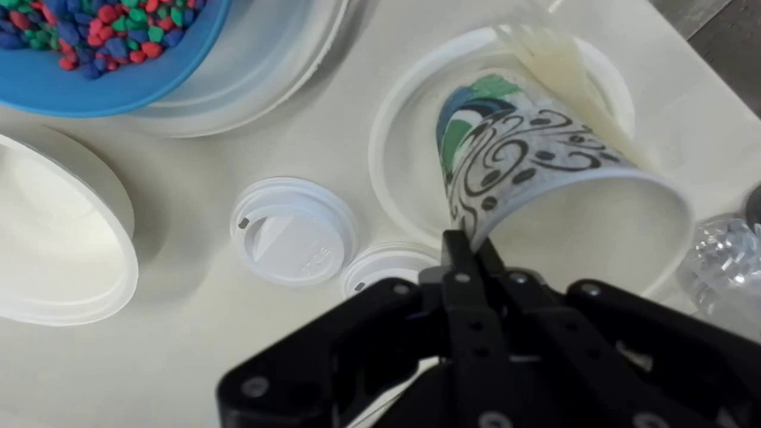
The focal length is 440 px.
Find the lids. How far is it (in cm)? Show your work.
Pixel: (294, 234)
Opposite edges: (230, 231), (354, 231)
Apparent size = 354 - 230 = 124 px
True size ≈ 8.4 cm
Distance from the camera = focal length · true size / apparent size = 440 · 8.4 / 124 = 29.8 cm
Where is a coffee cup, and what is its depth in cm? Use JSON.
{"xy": [523, 149], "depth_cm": 15.6}
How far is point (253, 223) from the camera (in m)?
0.289
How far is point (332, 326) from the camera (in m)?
0.104
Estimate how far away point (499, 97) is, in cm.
19.4
